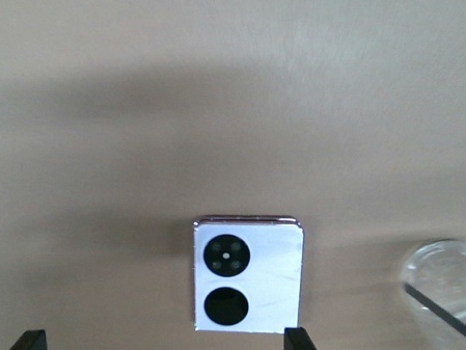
[request] Is the phone small enough across to fit a 10 cm opening?
[reply] yes
[request] Distance of the phone from the lens?
[reply] It's 27.9 cm away.
